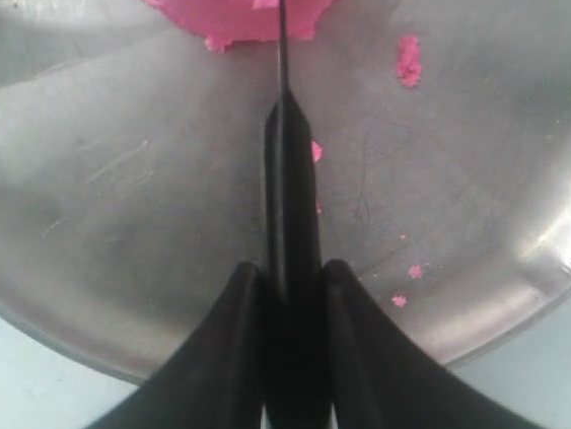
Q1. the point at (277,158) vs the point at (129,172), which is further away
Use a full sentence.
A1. From the camera's viewpoint, the farther of the point at (277,158) and the point at (129,172) is the point at (129,172).

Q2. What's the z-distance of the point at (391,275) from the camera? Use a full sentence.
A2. The z-distance from the camera to the point at (391,275) is 160 mm.

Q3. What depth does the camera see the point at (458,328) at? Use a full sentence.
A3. Seen from the camera, the point at (458,328) lies at a depth of 158 mm.

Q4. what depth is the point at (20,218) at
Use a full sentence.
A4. The range from the camera to the point at (20,218) is 150 mm.

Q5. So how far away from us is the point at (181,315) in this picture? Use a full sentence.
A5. Relative to the camera, the point at (181,315) sits at a depth of 157 mm.

